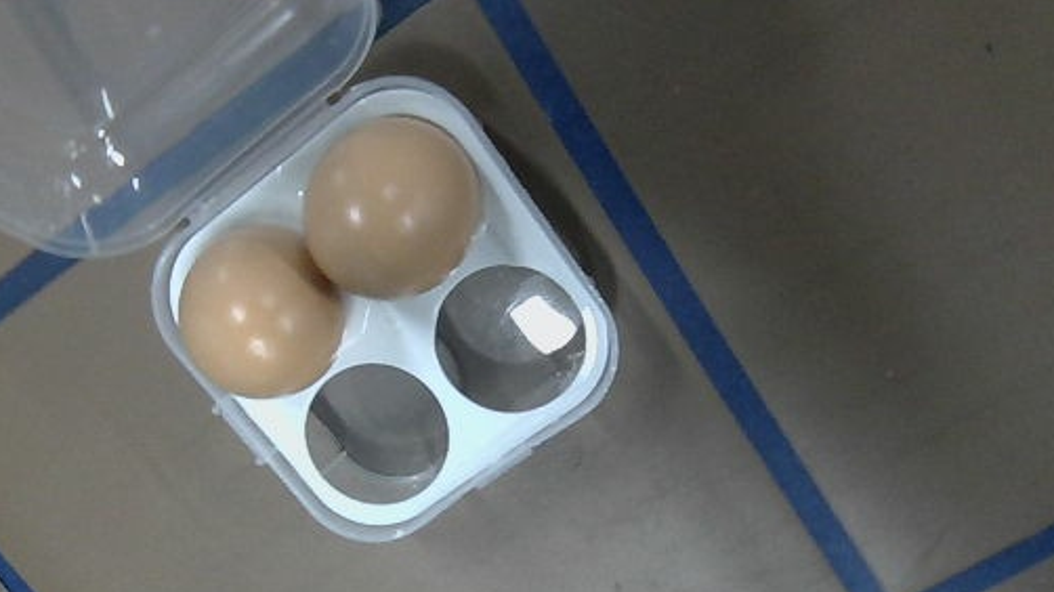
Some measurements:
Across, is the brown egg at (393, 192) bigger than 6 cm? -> No.
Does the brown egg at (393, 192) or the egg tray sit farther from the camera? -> The egg tray is further.
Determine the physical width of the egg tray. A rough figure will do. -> roughly 10 cm
